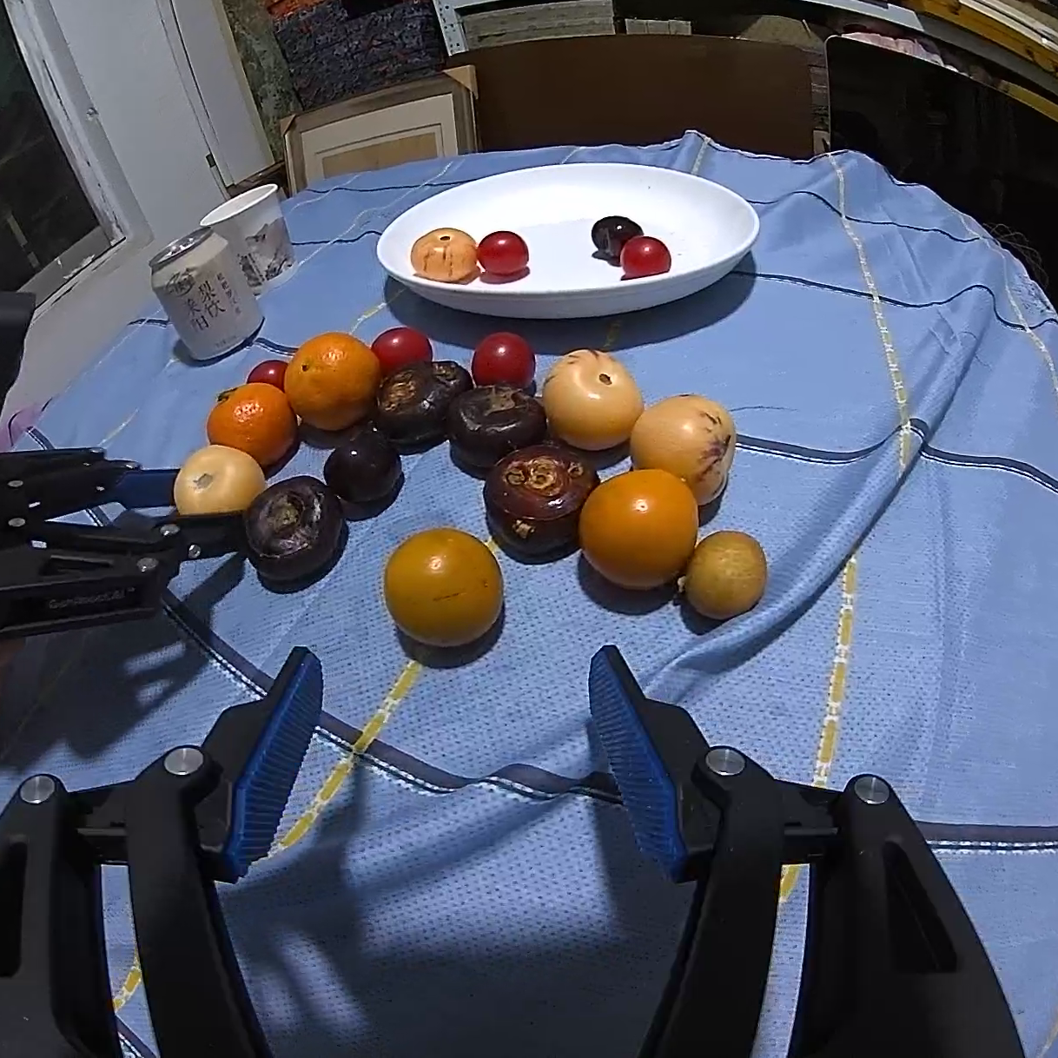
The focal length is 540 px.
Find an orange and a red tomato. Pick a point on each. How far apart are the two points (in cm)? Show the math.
Orange: at (335, 373), depth ≈ 23.0 cm
Red tomato: at (505, 358), depth ≈ 22.6 cm
Difference in the image plane ≈ 7.6 cm
Depth difference = 23.0 - 22.6 = 0.4 cm
Straight-line distance = sqrt(difference in the image plane^2 + depth difference^2) = sqrt(7.6^2 + 0.4^2) = 7.6 cm
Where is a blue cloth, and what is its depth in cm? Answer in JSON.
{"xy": [847, 350], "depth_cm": 21.8}
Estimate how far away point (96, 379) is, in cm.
40.8
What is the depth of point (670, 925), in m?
0.103
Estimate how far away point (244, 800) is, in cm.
6.9
